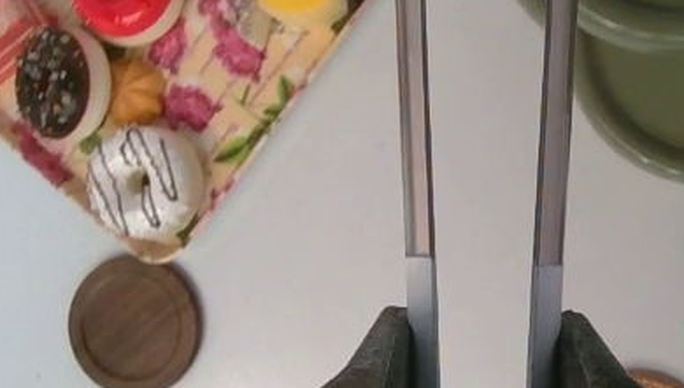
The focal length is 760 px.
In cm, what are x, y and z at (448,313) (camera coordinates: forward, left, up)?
(45.0, -6.4, -7.2)

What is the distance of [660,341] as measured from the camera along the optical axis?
40.8cm

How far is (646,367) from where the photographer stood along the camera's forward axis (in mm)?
410

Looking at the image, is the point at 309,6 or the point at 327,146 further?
the point at 327,146

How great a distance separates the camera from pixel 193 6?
50.8cm

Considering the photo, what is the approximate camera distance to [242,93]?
49.6 centimetres

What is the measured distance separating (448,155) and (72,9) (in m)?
0.26

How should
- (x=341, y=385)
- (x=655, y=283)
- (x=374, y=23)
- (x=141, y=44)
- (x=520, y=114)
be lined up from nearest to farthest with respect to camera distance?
(x=341, y=385), (x=655, y=283), (x=520, y=114), (x=374, y=23), (x=141, y=44)

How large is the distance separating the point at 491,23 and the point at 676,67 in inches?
4.41

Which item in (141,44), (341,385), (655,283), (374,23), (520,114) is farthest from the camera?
(141,44)

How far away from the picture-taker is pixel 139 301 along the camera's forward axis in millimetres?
509

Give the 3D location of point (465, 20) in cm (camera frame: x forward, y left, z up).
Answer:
(45.7, -7.5, 10.5)

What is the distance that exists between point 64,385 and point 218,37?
246 millimetres

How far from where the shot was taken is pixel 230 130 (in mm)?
498

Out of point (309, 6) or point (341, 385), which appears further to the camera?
point (309, 6)

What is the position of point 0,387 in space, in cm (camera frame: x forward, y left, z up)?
(54.5, 22.0, -12.8)

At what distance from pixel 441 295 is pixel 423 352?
1.090 ft

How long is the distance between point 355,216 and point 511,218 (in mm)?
96

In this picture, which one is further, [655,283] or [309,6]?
[309,6]

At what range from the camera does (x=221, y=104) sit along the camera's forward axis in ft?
1.64

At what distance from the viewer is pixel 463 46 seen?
1.497ft

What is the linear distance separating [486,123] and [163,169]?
192 millimetres

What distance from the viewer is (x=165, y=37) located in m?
0.51
